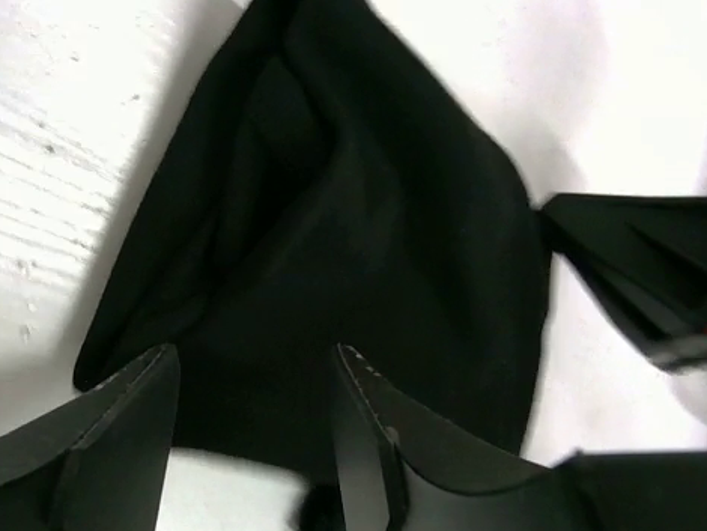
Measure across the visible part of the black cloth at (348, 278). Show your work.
Physical size ~ 14.7 cm
Endpoints: (273, 463), (431, 76)
Apparent size = sqrt((431 - 273)**2 + (463 - 76)**2) = 418 px
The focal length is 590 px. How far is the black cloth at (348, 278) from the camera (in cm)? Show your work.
Depth = focal length * physical size / apparent size = 590 * 14.7 / 418 = 20.7 cm
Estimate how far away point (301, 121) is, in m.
0.189
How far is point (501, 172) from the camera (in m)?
0.240
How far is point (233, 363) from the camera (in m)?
0.180
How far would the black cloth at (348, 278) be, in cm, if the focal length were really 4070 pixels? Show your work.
Depth = focal length * physical size / apparent size = 4070 * 14.7 / 418 = 143.1 cm
